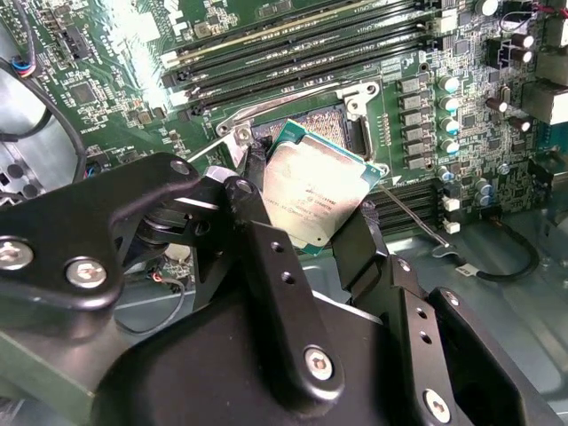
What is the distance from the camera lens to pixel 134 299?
0.983 feet

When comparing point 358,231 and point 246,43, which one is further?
point 246,43

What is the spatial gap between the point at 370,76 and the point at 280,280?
168mm

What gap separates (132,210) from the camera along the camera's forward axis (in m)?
0.08

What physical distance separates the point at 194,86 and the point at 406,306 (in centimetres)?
16.9

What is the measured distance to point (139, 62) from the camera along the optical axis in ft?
0.66

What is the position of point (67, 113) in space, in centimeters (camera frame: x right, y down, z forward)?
(-13.4, -6.1, 21.6)

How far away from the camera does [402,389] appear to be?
0.07 m

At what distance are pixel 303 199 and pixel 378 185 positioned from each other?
10.5 centimetres

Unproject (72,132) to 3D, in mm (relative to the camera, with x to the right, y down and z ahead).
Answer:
(-129, -48, 214)

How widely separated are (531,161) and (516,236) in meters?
0.05

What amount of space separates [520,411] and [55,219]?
0.357 ft

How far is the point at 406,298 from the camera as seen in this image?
0.10 meters

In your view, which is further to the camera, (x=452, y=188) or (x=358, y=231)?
(x=452, y=188)

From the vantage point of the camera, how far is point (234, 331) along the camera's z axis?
70 millimetres

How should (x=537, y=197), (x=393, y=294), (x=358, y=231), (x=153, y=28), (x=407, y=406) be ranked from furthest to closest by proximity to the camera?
(x=537, y=197) → (x=153, y=28) → (x=358, y=231) → (x=393, y=294) → (x=407, y=406)

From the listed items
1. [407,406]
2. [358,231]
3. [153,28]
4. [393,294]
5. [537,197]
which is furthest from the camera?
[537,197]

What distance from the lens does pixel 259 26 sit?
191 mm

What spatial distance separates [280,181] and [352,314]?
0.222 ft

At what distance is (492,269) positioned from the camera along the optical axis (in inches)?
8.97

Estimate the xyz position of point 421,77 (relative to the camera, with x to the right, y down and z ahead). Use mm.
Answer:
(82, -79, 207)

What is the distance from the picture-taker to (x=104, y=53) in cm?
19.8

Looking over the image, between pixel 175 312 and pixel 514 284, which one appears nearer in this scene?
pixel 514 284
